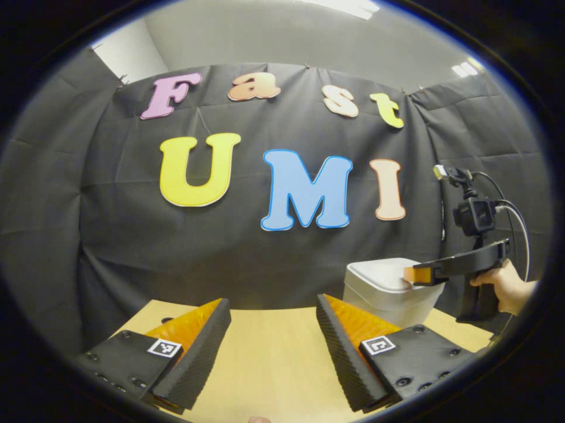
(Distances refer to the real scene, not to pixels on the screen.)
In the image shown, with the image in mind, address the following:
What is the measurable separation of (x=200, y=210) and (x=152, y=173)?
28.2 cm

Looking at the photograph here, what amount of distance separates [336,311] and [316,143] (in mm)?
756

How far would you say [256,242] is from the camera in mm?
678

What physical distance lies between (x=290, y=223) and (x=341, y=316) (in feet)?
1.954

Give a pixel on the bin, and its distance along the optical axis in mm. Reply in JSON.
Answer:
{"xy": [386, 299], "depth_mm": 293}

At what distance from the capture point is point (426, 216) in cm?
80.3

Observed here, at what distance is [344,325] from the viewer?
0.305ft

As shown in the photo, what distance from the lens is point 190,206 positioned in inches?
24.85

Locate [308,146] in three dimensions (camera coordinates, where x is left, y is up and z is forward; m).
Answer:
(-0.112, 0.306, 0.734)

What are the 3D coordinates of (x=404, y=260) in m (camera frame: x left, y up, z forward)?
(-0.388, -0.172, 0.488)

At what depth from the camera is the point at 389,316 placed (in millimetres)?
287

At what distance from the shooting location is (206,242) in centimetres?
64.0

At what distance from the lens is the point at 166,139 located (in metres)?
0.631

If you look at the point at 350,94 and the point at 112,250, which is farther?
the point at 350,94

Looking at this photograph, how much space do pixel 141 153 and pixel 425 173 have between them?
1.431 m

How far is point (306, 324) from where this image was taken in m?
0.593

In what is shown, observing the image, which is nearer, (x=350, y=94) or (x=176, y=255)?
(x=176, y=255)

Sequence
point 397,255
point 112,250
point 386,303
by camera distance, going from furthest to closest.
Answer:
point 397,255, point 112,250, point 386,303
